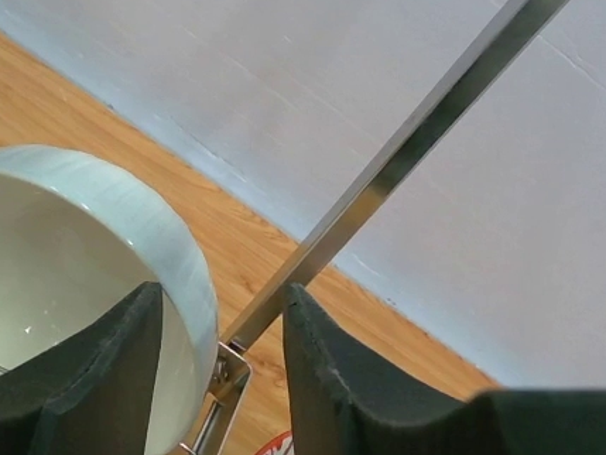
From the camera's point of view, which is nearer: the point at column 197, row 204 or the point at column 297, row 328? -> The point at column 297, row 328.
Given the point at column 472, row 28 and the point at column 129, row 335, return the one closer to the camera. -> The point at column 129, row 335.
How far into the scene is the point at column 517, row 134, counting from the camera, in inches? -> 17.3 inches.
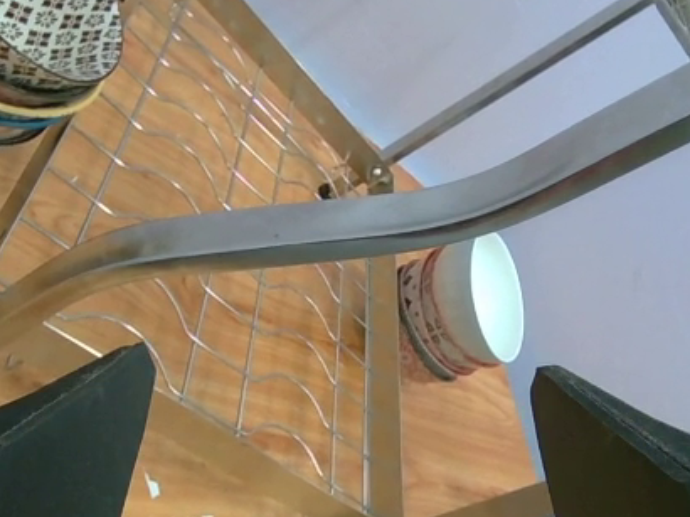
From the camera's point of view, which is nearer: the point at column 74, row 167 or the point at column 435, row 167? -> The point at column 74, row 167.
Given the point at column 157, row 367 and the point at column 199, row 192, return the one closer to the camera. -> The point at column 157, row 367.
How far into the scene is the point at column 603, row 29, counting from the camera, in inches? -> 21.7 inches.
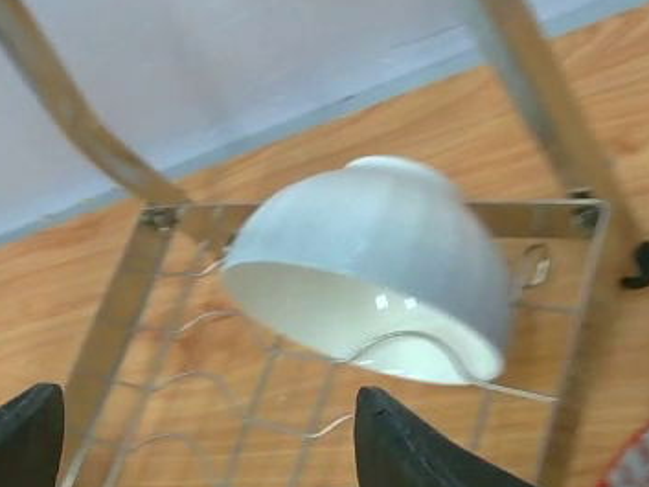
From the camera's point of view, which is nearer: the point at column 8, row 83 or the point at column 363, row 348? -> The point at column 363, row 348.
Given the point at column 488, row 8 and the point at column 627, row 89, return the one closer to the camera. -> The point at column 488, row 8.
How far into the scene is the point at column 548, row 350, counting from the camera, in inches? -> 13.6 inches.
